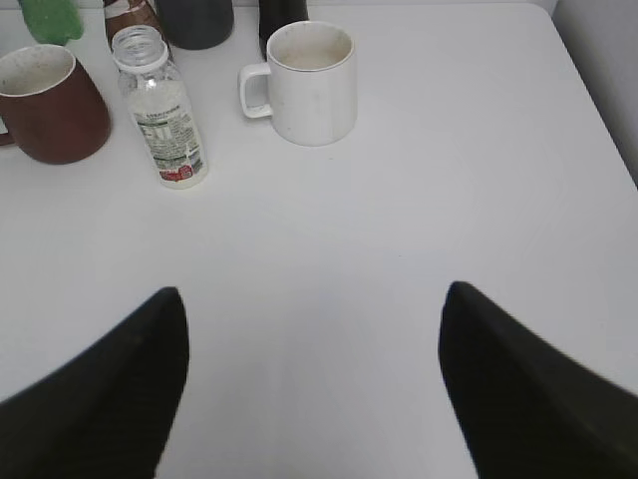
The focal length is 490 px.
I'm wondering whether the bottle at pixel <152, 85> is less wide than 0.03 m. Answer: no
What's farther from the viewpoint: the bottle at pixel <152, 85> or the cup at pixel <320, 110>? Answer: cup
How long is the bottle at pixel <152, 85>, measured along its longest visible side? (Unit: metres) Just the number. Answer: 0.140
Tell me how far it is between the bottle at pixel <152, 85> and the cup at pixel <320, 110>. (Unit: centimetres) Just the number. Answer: 15.0
